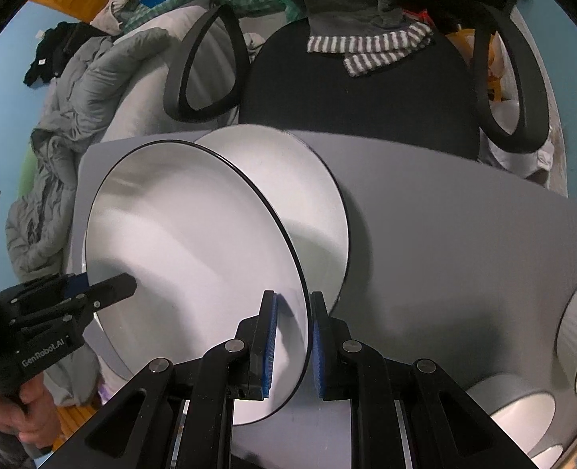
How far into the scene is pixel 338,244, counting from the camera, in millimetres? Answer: around 129 mm
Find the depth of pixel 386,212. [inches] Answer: around 6.2 in
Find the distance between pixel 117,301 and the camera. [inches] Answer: around 5.5 in
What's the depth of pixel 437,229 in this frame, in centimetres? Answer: around 14.4 cm
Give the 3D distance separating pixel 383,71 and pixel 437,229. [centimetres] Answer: around 36.0 cm
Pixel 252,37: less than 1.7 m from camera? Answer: yep
